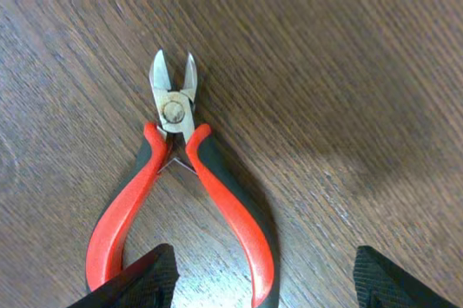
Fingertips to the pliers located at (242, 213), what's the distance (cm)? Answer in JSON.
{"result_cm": 1.9}
